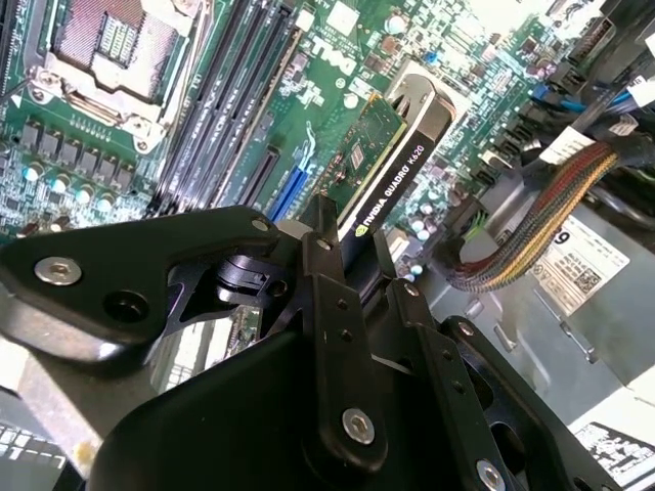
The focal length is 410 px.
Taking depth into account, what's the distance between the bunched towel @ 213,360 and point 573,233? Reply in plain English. This image doesn't seem to have a bunched towel in it.
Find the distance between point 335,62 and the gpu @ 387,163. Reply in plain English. I'd say 12.0 cm.
